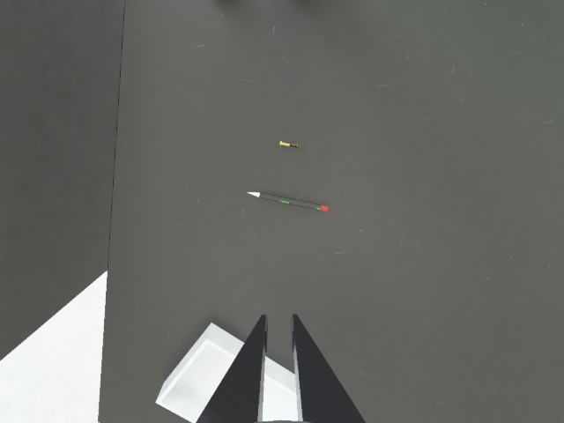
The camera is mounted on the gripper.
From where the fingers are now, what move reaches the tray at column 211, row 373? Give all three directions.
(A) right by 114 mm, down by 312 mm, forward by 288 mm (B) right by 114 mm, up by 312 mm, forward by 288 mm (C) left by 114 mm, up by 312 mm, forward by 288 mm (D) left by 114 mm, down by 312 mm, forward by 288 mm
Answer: (D) left by 114 mm, down by 312 mm, forward by 288 mm
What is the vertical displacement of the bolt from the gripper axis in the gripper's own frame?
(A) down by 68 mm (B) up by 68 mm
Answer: (B) up by 68 mm
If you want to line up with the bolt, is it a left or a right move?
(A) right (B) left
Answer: (A) right
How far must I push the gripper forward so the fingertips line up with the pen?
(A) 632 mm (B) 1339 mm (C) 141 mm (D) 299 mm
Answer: (D) 299 mm
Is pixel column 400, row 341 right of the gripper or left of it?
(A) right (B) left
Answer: (A) right
